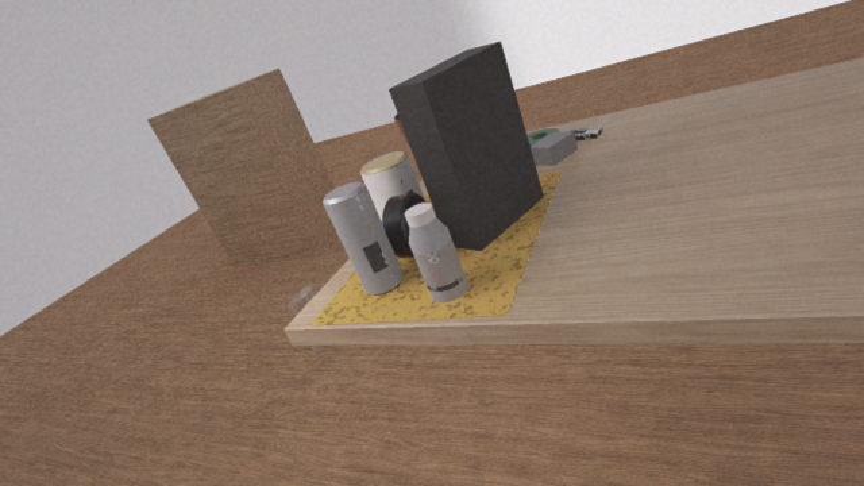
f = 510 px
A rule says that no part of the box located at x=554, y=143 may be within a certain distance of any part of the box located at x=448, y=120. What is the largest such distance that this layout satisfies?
about 0.104 m

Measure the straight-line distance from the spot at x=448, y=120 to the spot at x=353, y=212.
about 0.150 m

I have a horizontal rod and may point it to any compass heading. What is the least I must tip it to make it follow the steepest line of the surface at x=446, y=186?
about 90 deg

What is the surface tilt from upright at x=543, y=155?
about 1 deg

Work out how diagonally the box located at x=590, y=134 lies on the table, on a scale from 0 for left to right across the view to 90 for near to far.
about 34 deg

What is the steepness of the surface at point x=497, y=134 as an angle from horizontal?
about 90 deg

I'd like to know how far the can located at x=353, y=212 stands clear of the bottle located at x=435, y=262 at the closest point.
about 0.055 m

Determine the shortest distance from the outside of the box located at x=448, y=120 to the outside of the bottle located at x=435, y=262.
about 0.059 m

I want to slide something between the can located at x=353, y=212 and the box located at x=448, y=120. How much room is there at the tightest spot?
about 0.072 m

